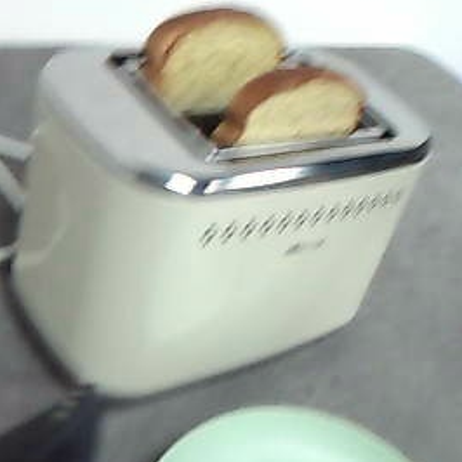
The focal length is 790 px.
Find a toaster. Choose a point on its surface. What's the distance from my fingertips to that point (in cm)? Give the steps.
Where the fingertips would meet: at (341, 409), depth ≈ 13.3 cm
Toaster: at (209, 252), depth ≈ 44.6 cm
Forward = object depth - fingertip depth = 44.6 - 13.3 = 31.3 cm
Right of the fingertips ≈ -7.5 cm
Down from the fingertips ≈ -2.6 cm
Straight-line distance = sqrt(forward^2 + right^2 + down^2) = sqrt(31.3^2 + (-7.5)^2 + (-2.6)^2) = 32.3 cm
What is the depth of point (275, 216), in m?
0.460
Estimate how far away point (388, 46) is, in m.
1.246
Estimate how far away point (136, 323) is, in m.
0.463
